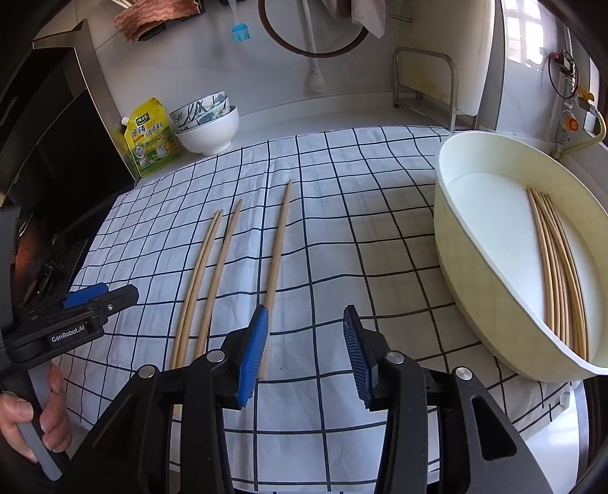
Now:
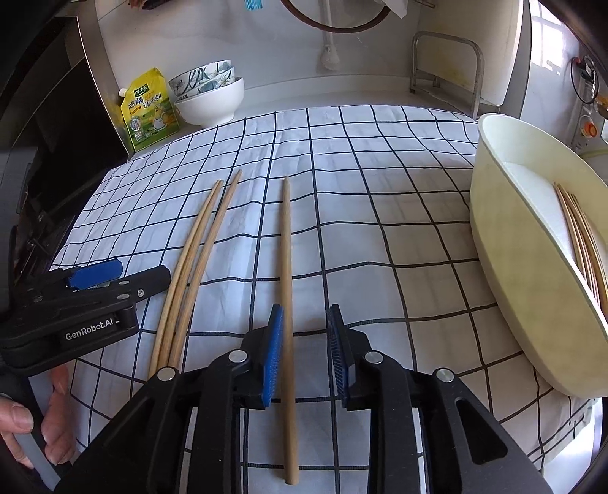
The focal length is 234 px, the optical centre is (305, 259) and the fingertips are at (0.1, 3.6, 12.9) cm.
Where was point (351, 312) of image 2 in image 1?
[330, 313]
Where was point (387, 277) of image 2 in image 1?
[359, 285]
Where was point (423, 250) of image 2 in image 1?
[391, 261]
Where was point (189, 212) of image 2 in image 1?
[199, 238]
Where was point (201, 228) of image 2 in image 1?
[206, 253]
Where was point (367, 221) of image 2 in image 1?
[345, 241]
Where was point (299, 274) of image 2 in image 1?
[290, 286]
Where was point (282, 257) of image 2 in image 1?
[271, 274]
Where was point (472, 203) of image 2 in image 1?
[434, 219]
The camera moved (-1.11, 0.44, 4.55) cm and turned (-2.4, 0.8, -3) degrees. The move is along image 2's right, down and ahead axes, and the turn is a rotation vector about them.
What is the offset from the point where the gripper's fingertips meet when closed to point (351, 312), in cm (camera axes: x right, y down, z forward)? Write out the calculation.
Same point in image 1: (330, 313)
Lens distortion: small
With the camera's turn undone = (330, 313) rotated by (2.4, -0.8, 3) degrees = (324, 304)
Disparity in x = 324 - 351 = -27 px
Pixels from centre = 324 - 305 = 19 px
Depth = (focal length * move right - pixels from centre * move ahead) / disparity = (234 * (-1.11) - 19 * 4.55) / (-27) = (-259.74 - 86.45) / (-27) = -346.19 / (-27) = 12.8 cm
Right of the camera = (x - centre x) * depth / focal length = (351 - 305) * 12.8 / 234 = 2.5 cm
Down from the camera = (y - centre y) * depth / focal length = (312 - 259) * 12.8 / 234 = 2.9 cm
Offset = (right, down, depth) - fingertips = (2.5, 2.9, 12.8) - (0.1, 3.6, 12.9) = (2.4, -0.7, -0.1) cm
Would the fingertips close on that exact spot? maybe
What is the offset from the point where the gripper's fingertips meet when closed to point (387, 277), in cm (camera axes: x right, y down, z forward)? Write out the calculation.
Same point in image 1: (359, 285)
Lens distortion: small
With the camera's turn undone = (359, 285) rotated by (2.4, -0.8, 3) degrees = (354, 278)
Disparity in x = 354 - 387 = -33 px
Pixels from centre = 354 - 305 = 49 px
Depth = (focal length * move right - pixels from centre * move ahead) / disparity = (234 * (-1.11) - 49 * 4.55) / (-33) = (-259.74 - 222.95) / (-33) = -482.69 / (-33) = 14.6 cm
Right of the camera ≈ 5.4 cm
Down from the camera ≈ 1.2 cm
Offset = (right, down, depth) - fingertips = (5.4, 1.2, 14.6) - (0.1, 3.6, 12.9) = (5.3, -2.4, 1.7) cm
Would the fingertips close on that exact spot? no
